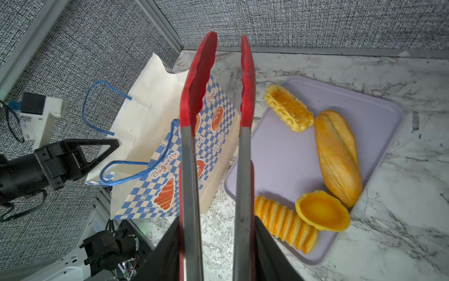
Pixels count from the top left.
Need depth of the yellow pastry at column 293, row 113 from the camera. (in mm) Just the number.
399

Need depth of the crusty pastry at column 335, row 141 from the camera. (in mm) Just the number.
331

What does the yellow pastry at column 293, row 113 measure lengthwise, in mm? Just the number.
144

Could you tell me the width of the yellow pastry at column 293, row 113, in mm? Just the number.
66

